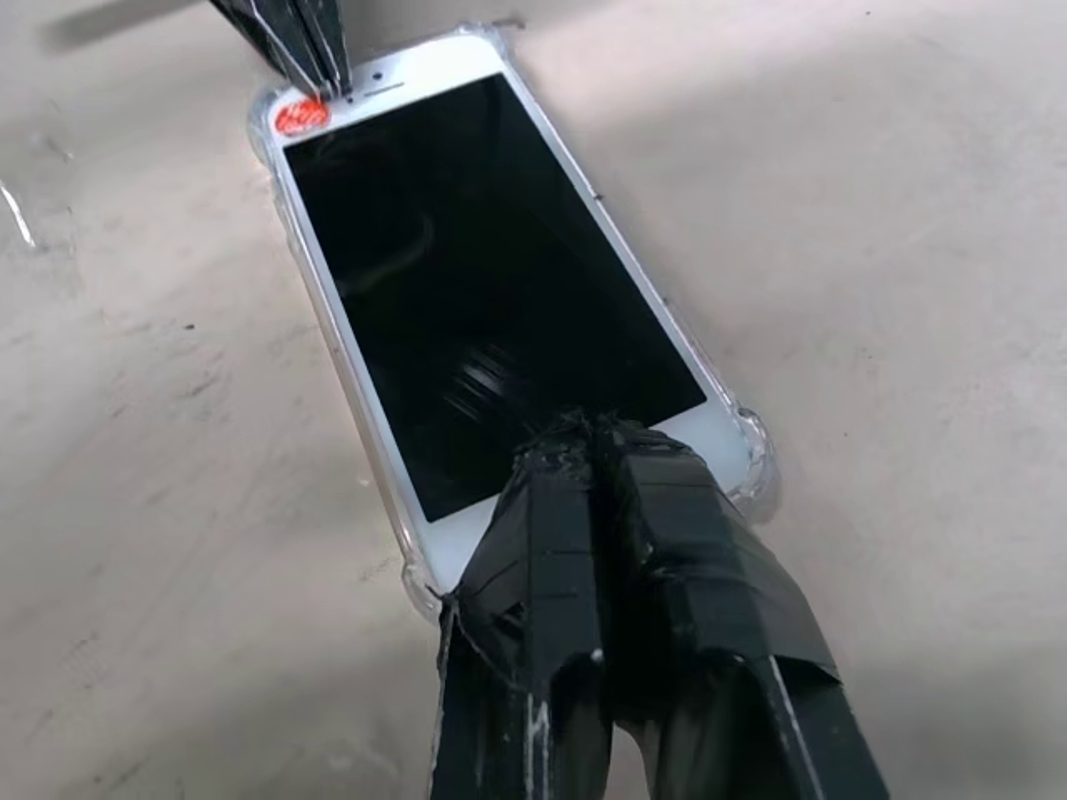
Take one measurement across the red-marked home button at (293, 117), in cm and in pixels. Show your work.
Real span ≈ 1.1 cm
Endpoints: (273, 124), (327, 108)
Span in pixels = √((327 - 273)² + (124 - 108)²) = 56 px
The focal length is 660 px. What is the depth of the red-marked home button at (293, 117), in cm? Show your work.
Distance from the camera = focal length · real span / span in pixels = 660 · 1.1 / 56 = 13.0 cm
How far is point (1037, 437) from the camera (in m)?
0.096
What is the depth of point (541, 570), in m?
0.061
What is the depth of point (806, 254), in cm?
11.3
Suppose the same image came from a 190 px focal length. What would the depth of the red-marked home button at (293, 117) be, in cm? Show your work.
Distance from the camera = focal length · real span / span in pixels = 190 · 1.1 / 56 = 3.7 cm
